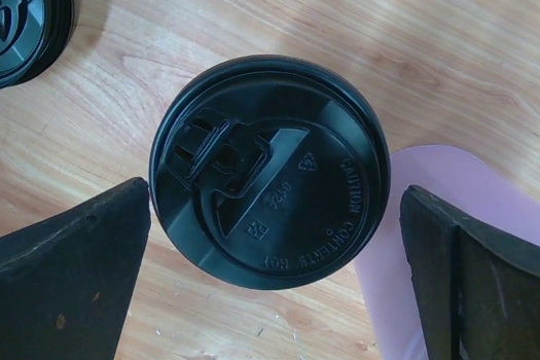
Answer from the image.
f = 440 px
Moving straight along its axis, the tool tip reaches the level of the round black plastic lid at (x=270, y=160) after 0.8 cm.
